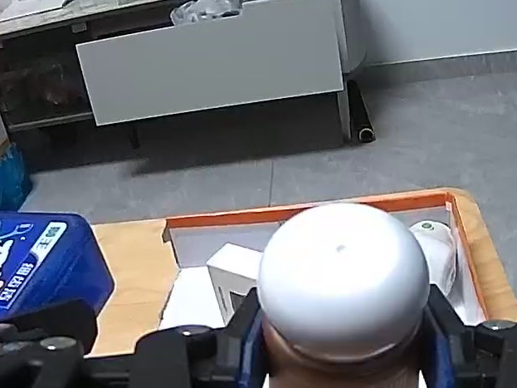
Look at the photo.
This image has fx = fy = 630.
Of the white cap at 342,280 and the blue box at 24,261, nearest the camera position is the white cap.
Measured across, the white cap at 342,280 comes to 3 cm.
